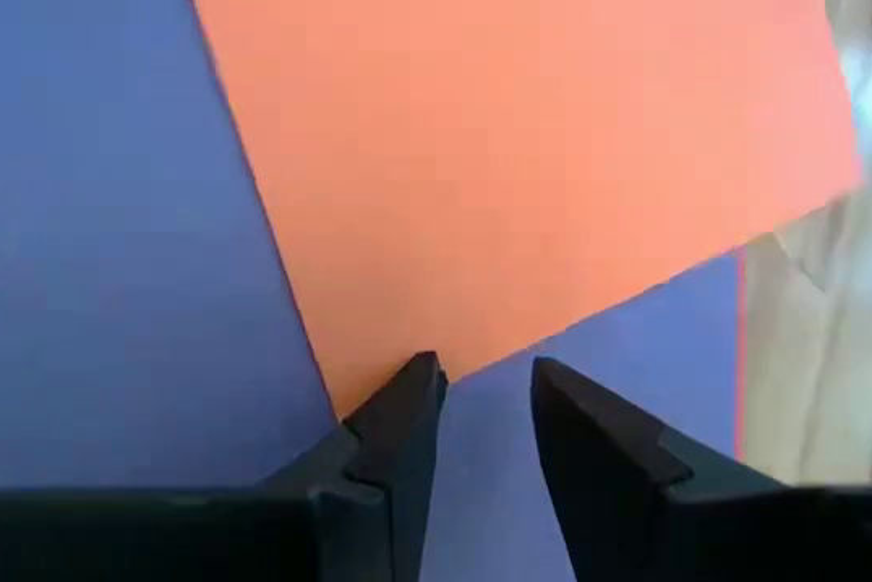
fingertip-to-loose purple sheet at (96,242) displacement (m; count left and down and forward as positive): (0.069, -0.033, -0.009)
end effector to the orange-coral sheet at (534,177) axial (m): 0.023
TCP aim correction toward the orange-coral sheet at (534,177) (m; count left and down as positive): (-0.011, -0.040)
